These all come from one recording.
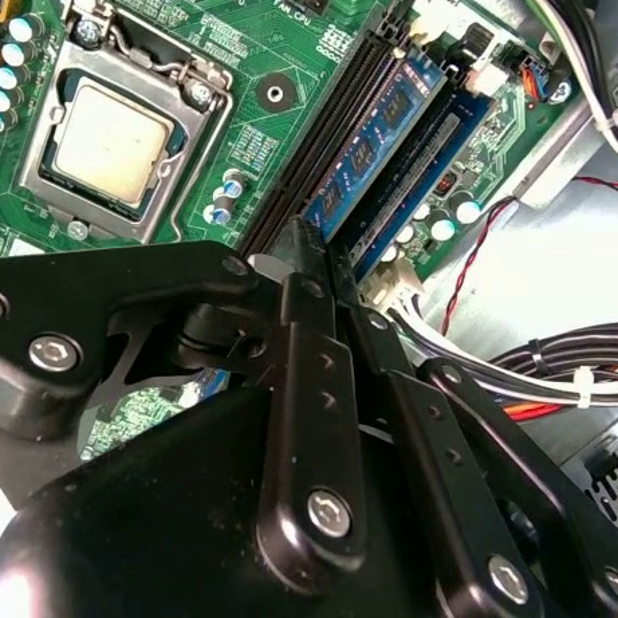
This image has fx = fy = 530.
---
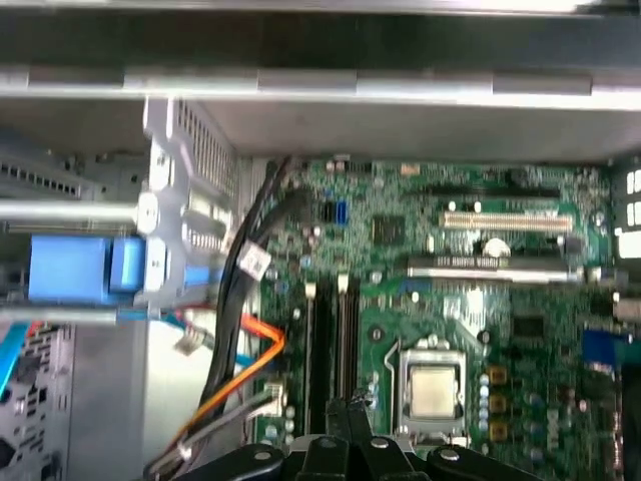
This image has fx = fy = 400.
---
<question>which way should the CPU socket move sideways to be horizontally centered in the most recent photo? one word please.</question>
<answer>left</answer>
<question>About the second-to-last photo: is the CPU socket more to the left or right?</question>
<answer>left</answer>
